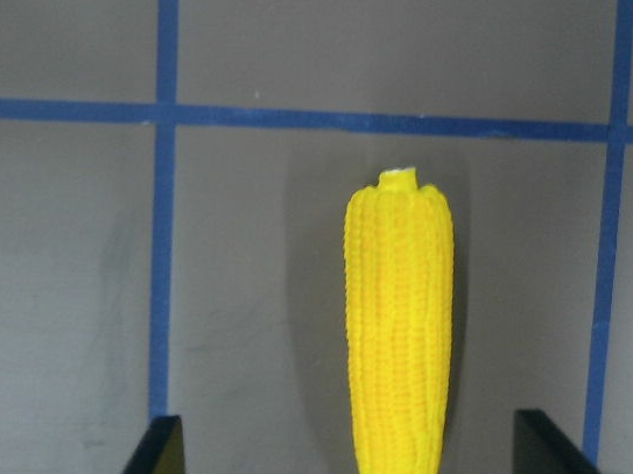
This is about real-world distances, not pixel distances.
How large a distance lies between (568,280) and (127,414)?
0.792 feet

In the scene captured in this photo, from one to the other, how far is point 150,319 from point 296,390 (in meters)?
0.084

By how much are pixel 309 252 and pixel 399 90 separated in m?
0.093

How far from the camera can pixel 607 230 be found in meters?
0.291

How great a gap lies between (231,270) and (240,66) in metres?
0.101

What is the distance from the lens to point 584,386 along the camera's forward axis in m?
0.299

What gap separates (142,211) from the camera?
10.47 inches

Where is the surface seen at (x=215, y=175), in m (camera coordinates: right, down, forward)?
(-0.050, -0.031, 0.267)

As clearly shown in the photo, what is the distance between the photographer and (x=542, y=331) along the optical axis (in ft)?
0.963

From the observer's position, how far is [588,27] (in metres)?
0.277

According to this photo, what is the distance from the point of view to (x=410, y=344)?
9.46 inches

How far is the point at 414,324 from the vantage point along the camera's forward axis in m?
0.239

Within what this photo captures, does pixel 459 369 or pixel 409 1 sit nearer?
pixel 409 1

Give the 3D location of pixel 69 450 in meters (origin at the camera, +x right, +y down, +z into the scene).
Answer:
(-0.127, 0.110, 0.276)

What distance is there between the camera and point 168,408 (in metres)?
0.278

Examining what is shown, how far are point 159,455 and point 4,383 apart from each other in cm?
19.1

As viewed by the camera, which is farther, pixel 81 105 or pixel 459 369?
pixel 459 369

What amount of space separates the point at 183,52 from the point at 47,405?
0.190 m

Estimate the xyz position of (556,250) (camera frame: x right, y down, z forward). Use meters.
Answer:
(0.127, 0.007, 0.289)

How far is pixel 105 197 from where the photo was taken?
0.864ft
